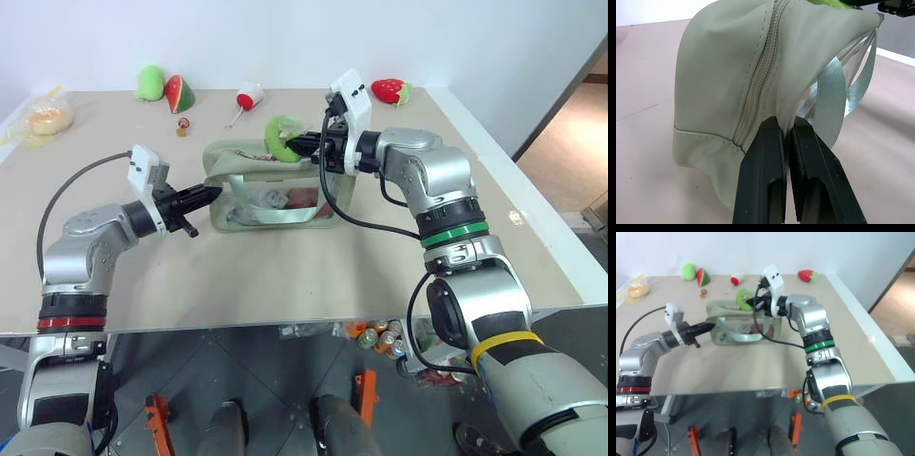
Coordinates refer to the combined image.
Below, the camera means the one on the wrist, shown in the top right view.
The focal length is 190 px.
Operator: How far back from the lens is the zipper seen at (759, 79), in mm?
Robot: 103 mm
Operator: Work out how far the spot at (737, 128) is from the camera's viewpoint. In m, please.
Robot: 0.121 m
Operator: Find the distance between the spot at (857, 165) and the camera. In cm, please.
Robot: 21.3 cm
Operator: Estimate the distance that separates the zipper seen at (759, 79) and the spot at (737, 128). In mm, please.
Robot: 37 mm
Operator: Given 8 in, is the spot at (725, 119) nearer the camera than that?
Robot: Yep
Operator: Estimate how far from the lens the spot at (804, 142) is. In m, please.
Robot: 0.068 m
